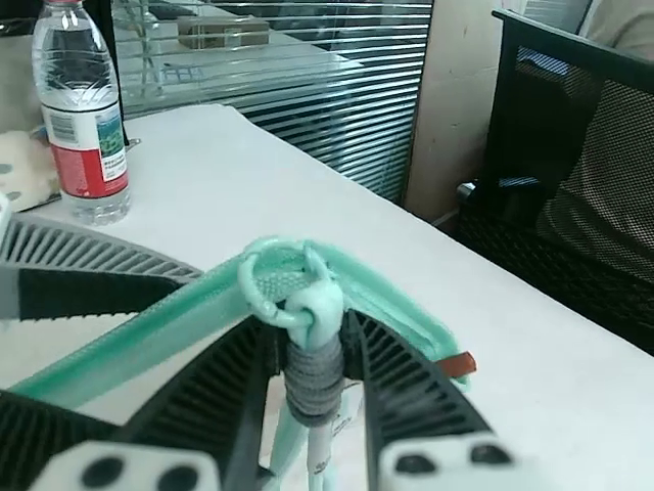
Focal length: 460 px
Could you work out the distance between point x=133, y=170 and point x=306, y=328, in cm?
Close to 48.1 centimeters.
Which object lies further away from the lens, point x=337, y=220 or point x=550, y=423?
I think point x=337, y=220.
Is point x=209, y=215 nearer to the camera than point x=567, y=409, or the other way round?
Pretty sure it's point x=567, y=409.
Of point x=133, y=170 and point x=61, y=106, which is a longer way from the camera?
It's point x=133, y=170.
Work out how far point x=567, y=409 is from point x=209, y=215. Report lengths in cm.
About 37.5 centimeters, straight-line.
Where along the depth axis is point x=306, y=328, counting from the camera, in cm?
11.7 centimeters from the camera.
